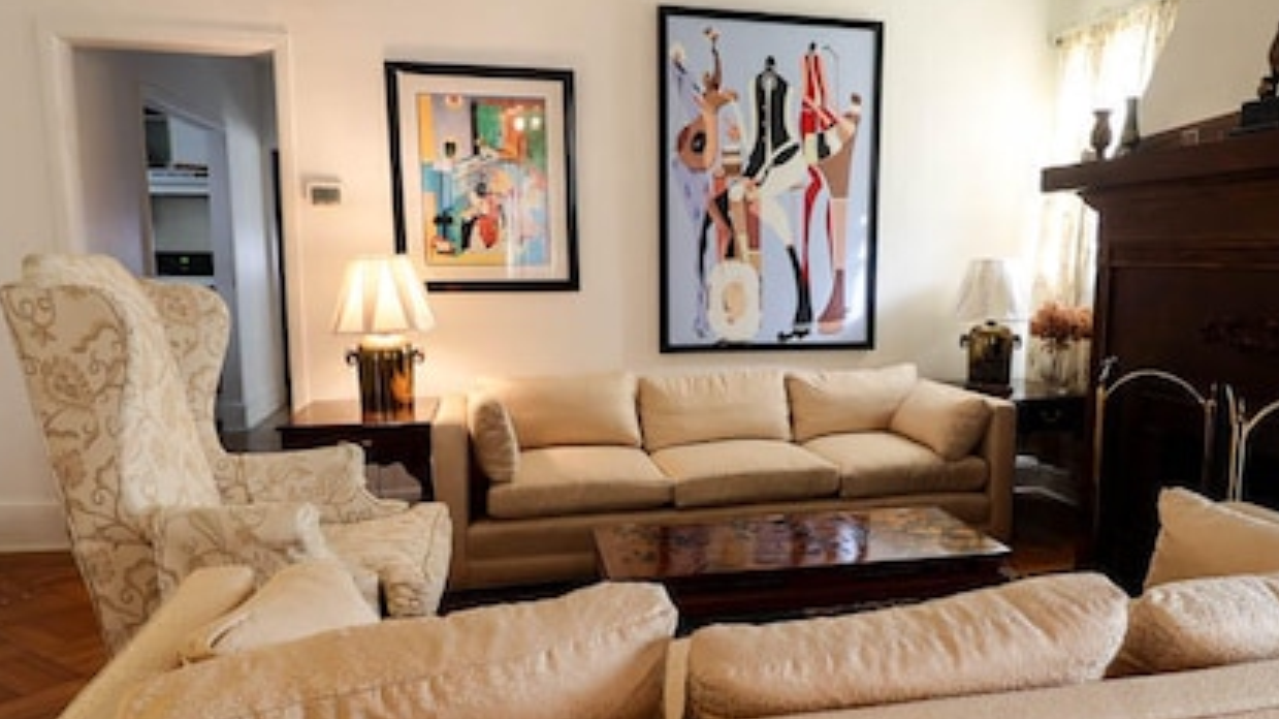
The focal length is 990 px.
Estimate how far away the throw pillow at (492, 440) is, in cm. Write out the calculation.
Edge pixels: (482, 395), (501, 484)
True size ≈ 31.6 cm
Size in the image = sqrt((501 - 482)^2 + (484 - 395)^2) = 91 px
Distance from the camera = focal length * true size / size in the image = 990 * 31.6 / 91 = 343.8 cm
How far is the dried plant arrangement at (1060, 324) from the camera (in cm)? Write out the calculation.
Edge pixels: (1030, 318), (1093, 327)
True size ≈ 28.2 cm
Size in the image = sqrt((1093 - 1030)^2 + (327 - 318)^2) = 64 px
Distance from the camera = focal length * true size / size in the image = 990 * 28.2 / 64 = 436.2 cm
